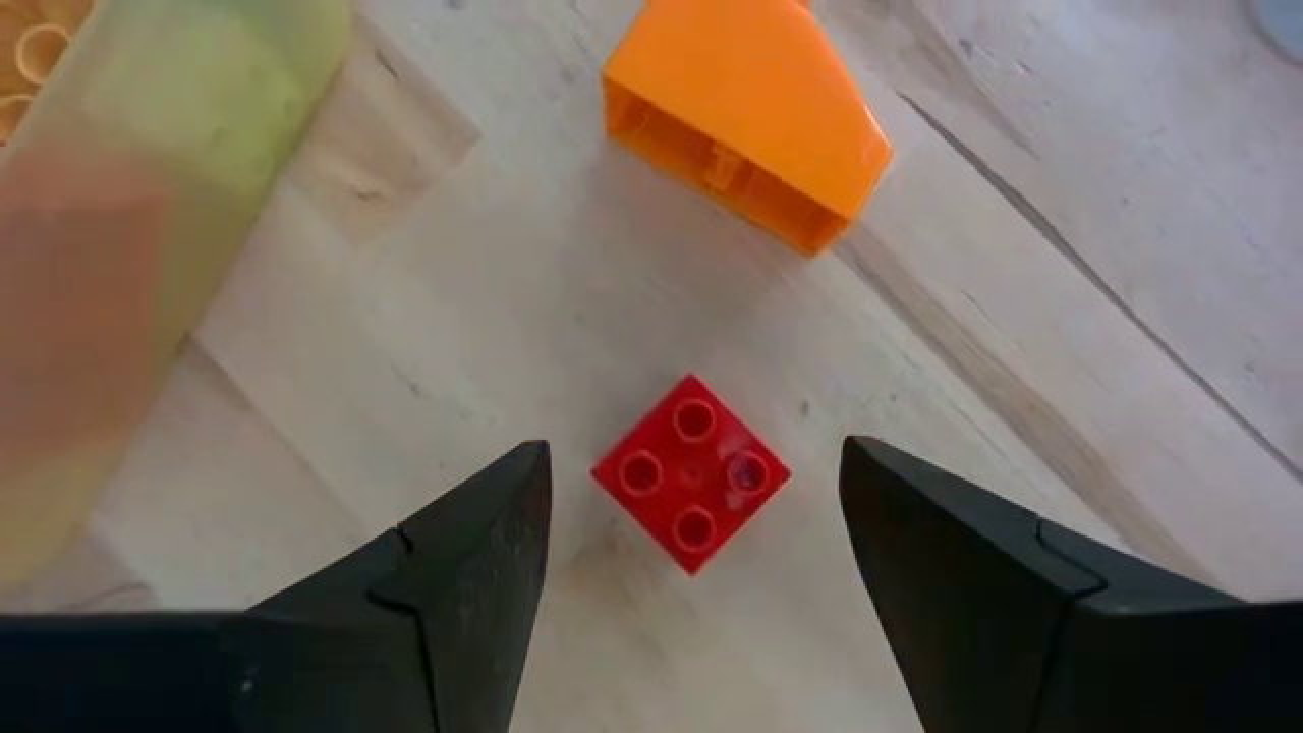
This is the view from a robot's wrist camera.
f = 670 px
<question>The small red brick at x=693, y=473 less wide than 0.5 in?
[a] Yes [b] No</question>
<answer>[b]</answer>
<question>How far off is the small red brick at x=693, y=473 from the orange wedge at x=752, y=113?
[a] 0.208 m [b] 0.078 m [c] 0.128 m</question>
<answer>[b]</answer>
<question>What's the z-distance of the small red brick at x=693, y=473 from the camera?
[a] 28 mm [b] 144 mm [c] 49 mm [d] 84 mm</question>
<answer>[b]</answer>
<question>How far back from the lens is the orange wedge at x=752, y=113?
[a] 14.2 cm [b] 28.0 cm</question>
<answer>[a]</answer>
